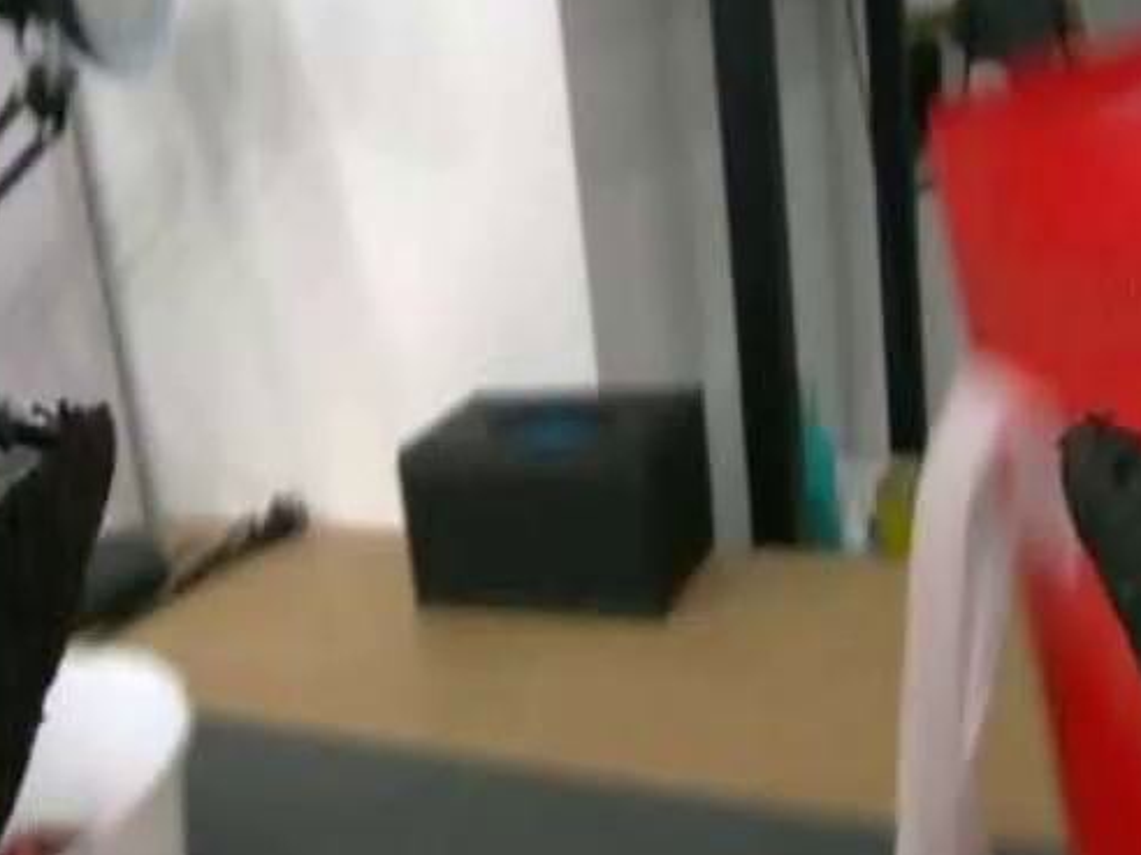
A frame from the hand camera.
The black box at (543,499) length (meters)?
approximately 0.23 m

